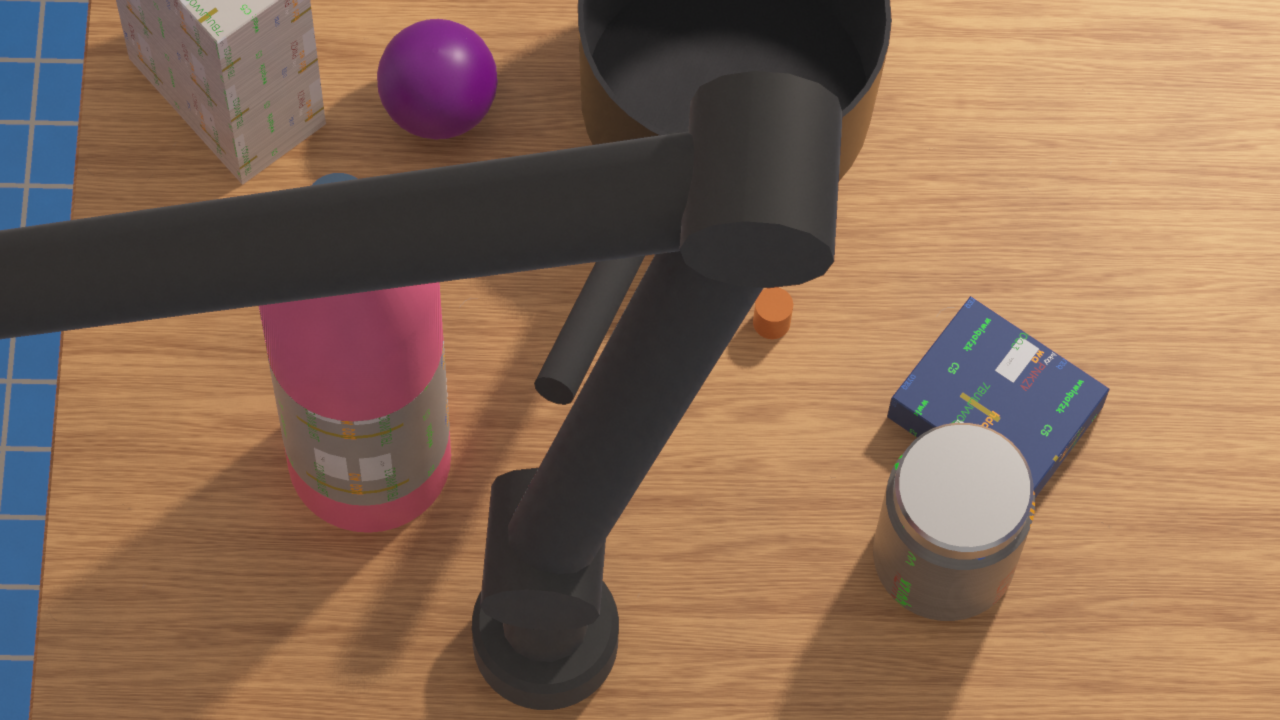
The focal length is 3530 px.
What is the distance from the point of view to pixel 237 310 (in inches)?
76.04

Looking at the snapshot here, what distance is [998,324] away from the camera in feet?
6.26

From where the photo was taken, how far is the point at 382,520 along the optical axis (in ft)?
6.13

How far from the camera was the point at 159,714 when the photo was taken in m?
1.84

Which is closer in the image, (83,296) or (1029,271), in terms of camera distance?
(83,296)

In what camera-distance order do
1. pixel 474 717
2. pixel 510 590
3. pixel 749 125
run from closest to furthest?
pixel 749 125 < pixel 510 590 < pixel 474 717

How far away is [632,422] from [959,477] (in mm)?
321

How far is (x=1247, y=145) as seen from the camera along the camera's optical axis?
198.7 cm

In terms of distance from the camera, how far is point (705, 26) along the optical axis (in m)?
2.00

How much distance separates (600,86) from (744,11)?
154 millimetres

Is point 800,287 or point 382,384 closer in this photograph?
point 382,384

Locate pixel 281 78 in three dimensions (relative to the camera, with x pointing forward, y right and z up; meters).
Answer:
(1.894, -0.192, 0.151)

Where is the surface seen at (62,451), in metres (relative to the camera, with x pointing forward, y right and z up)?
(1.896, -0.310, -0.049)

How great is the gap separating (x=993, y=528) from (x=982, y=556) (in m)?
0.02

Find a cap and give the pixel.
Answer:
(773,313)

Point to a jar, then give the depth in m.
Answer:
(954, 521), 1.780 m

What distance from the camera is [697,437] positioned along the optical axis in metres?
1.91

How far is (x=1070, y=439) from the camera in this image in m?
1.88

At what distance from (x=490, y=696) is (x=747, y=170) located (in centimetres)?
60.0
